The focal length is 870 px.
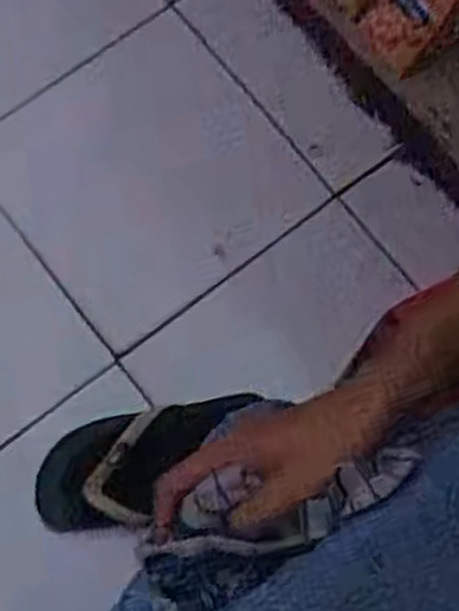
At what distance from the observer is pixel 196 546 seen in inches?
19.78

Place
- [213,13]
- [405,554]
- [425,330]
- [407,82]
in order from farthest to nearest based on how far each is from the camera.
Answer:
[213,13] → [407,82] → [425,330] → [405,554]

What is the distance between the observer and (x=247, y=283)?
961 millimetres

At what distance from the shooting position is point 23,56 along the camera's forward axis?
1.238 m

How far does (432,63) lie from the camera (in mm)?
892

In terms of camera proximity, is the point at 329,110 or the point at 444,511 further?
the point at 329,110

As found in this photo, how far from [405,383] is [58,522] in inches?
18.25

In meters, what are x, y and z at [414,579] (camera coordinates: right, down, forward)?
(0.101, 0.149, 0.462)

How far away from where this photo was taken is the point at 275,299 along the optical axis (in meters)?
0.978

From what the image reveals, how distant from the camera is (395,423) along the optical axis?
0.502 m

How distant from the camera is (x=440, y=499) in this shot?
46.7 centimetres

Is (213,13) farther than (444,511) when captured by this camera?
Yes

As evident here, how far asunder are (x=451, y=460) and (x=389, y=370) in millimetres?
67

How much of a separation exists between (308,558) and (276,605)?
31mm

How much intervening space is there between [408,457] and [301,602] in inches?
3.92

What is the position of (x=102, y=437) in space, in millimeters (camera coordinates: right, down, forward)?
(-126, 132, 853)

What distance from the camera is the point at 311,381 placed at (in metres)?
1.009

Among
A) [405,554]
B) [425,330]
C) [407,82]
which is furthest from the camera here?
[407,82]

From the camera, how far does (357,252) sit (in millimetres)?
978

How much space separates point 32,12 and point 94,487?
2.272ft

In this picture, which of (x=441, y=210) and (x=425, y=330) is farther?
(x=441, y=210)

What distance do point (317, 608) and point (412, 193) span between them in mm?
584

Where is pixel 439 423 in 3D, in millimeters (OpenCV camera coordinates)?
(118, 67, 484)
